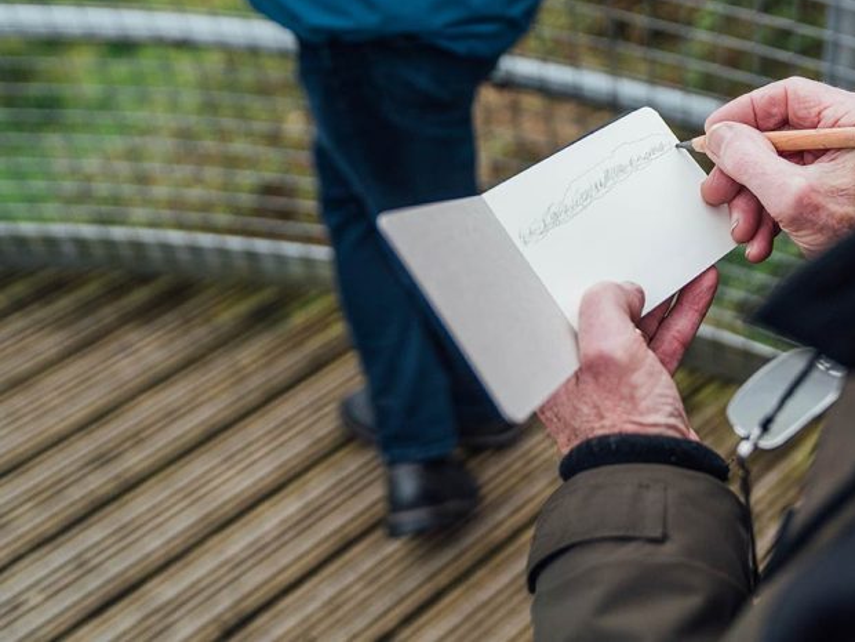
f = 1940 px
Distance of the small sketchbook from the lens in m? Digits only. 0.968
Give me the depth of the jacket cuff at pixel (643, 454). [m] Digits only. 0.893
